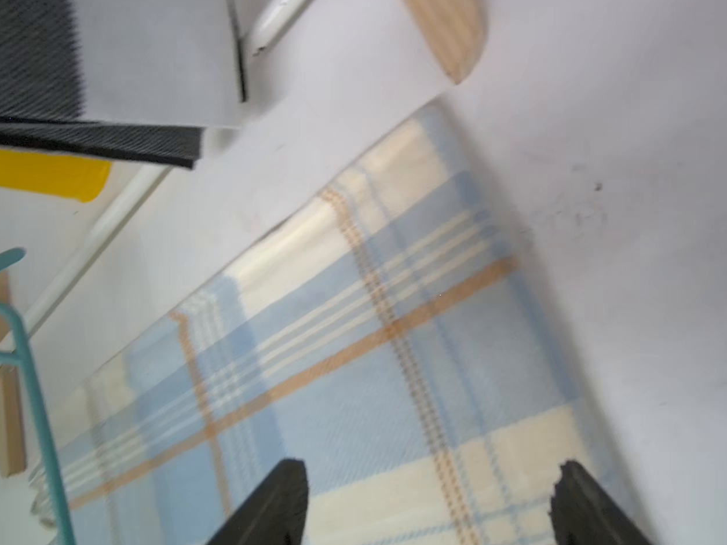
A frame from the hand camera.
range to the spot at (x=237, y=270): 0.263 m
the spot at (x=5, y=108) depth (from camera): 0.192 m
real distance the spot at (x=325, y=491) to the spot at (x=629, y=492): 0.144 m
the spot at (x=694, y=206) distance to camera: 0.132 m
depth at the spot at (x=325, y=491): 0.212 m
